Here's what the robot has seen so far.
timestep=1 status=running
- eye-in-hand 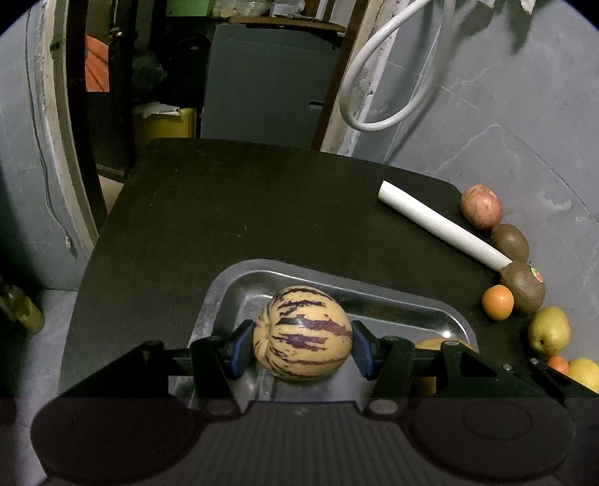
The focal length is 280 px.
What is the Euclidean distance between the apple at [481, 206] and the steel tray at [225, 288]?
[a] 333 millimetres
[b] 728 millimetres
a
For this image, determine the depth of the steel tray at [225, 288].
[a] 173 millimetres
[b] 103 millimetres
a
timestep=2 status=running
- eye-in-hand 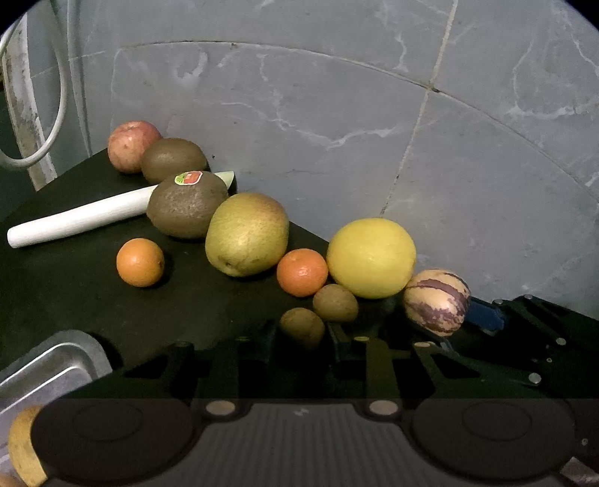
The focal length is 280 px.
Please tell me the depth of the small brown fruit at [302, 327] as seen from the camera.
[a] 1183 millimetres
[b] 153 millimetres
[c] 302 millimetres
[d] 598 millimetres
b
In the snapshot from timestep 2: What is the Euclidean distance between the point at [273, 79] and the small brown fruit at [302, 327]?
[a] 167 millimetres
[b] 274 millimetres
a
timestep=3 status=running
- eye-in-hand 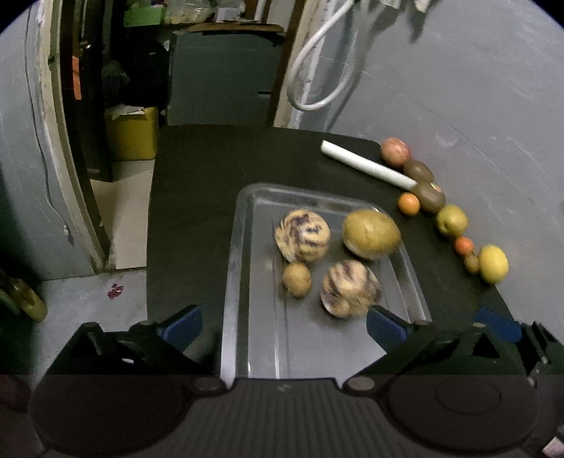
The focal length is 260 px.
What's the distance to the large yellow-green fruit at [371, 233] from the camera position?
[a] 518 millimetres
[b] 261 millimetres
b
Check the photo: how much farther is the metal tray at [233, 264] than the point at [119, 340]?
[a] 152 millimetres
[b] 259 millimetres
a
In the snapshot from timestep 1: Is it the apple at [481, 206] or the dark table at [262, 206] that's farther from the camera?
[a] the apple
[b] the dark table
a
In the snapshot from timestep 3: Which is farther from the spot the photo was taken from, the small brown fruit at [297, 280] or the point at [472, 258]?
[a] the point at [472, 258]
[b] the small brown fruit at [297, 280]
a
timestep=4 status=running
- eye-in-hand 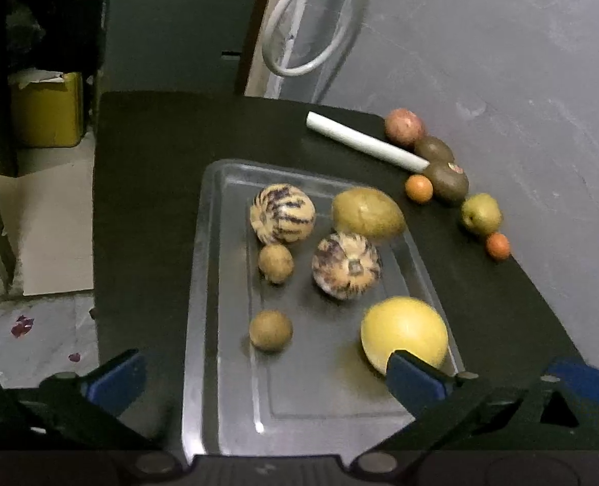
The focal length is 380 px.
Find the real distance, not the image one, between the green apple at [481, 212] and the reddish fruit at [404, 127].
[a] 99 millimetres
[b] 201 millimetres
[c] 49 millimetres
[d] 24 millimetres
b
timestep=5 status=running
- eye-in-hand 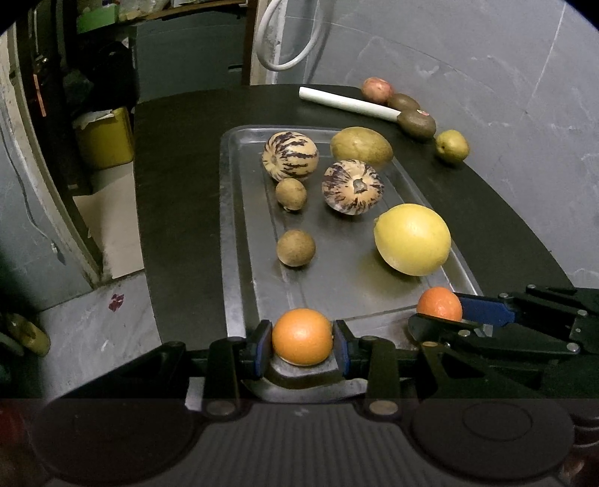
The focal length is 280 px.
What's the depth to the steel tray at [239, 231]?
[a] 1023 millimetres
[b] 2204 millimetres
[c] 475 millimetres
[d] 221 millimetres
d
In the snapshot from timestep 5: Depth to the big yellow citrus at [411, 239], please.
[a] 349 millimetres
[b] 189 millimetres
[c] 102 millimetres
b
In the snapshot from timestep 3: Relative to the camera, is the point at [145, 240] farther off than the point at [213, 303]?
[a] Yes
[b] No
a
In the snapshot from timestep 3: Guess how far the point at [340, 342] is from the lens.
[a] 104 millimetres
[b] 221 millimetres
b
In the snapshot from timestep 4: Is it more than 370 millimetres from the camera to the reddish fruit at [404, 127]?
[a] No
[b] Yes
b
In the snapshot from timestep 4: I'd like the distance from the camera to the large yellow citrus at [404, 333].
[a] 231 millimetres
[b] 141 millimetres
a
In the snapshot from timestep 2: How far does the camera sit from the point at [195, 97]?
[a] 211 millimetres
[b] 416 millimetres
a
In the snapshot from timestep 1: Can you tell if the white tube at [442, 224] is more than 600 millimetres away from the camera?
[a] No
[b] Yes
a
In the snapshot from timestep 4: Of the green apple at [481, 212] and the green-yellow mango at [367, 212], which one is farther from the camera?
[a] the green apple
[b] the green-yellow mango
a
